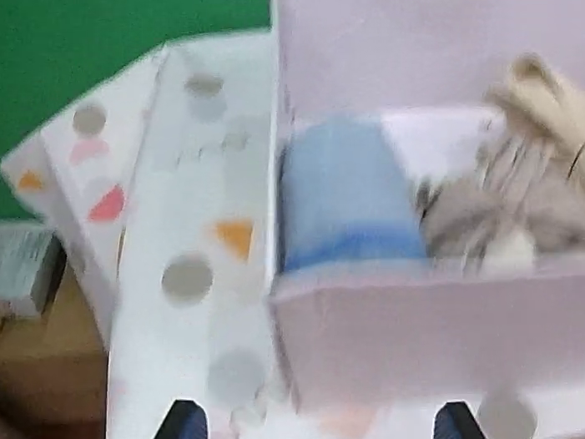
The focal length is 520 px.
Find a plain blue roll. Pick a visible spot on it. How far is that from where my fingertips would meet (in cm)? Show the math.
Where the fingertips would meet: pixel (317, 405), depth ≈ 13.1 cm
Plain blue roll: pixel (348, 207), depth ≈ 18.3 cm
Ahead = object depth − fingertip depth = 18.3 − 13.1 = 5.2 cm
Right of the fingertips ≈ 1.1 cm
Down from the fingertips ≈ -5.8 cm
Straight-line distance = √(ahead² + right² + down²) = √(5.2² + 1.1² + (-5.8)²) = 7.9 cm
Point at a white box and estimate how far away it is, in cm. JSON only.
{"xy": [361, 42], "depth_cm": 33.2}
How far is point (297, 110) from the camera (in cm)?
37.3
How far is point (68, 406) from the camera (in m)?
0.672
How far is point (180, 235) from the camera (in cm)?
32.2
